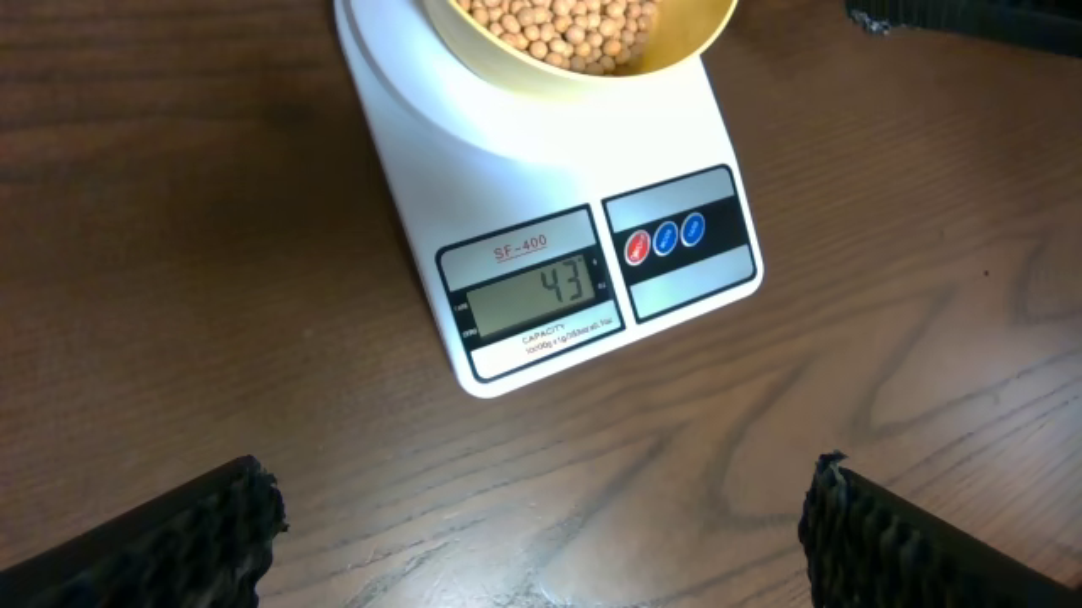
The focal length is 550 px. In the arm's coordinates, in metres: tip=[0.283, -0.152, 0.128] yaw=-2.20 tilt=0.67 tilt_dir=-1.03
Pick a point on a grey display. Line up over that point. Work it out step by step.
Grey display: at (533, 294)
Going straight down, the gripper lands at: (445, 434)
Gap right in the image: about 0.030 m
Gap up in the image: about 0.055 m
Image right, in the arm's axes = (cos(yaw), sin(yaw)) = (cos(-2.20), sin(-2.20)) = (-0.589, -0.808)
Image up, in the arm's axes = (-sin(yaw), cos(yaw)) = (0.808, -0.589)
Move = gap right * image right + gap up * image up = 0.030 * (-0.589, -0.808) + 0.055 * (0.808, -0.589) = (0.027, -0.057) m
Target = tip + move = (0.283, -0.152) + (0.027, -0.057) = (0.310, -0.209) m
Length of the move = sqrt(0.027^2 + (-0.057)^2) = 0.063 m
Lined up before the move (within 0.02 m)? 0.063 >= 0.02, so no
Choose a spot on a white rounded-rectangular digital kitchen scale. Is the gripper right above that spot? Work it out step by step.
White rounded-rectangular digital kitchen scale: at (415, 125)
Going straight down, the gripper lands at: (445, 434)
Gap right in the image: about -0.019 m
Gap up in the image: about 0.117 m
Image right, in the arm's axes = (cos(yaw), sin(yaw)) = (cos(-2.20), sin(-2.20)) = (-0.589, -0.808)
Image up, in the arm's axes = (-sin(yaw), cos(yaw)) = (0.808, -0.589)
Move = gap right * image right + gap up * image up = -0.019 * (-0.589, -0.808) + 0.117 * (0.808, -0.589) = (0.106, -0.054) m
Target = tip + move = (0.283, -0.152) + (0.106, -0.054) = (0.389, -0.206) m
Length of the move = sqrt(0.106^2 + (-0.054)^2) = 0.119 m
Lined up (within 0.02 m)? 0.119 >= 0.02, so no
